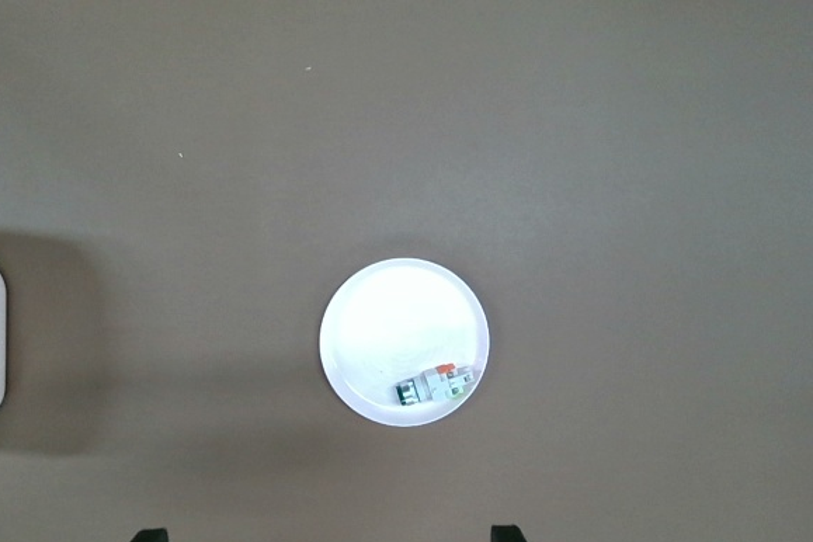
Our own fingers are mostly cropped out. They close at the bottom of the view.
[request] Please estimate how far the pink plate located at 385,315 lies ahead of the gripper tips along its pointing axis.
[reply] about 17.4 inches
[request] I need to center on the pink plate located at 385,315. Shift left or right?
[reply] right
